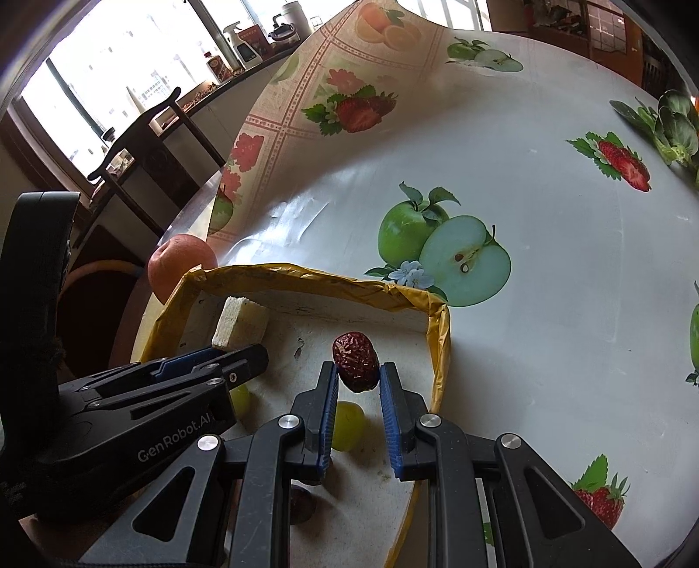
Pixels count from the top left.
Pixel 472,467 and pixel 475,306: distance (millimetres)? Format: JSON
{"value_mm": 103}
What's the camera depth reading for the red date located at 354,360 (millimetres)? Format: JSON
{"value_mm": 123}
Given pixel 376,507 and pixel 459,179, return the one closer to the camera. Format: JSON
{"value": "pixel 376,507"}
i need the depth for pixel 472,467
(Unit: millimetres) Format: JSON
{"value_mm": 55}
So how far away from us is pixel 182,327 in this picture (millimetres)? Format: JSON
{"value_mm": 173}
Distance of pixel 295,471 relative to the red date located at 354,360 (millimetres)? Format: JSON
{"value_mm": 65}
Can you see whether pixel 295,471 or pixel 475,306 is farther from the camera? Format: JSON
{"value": "pixel 475,306"}
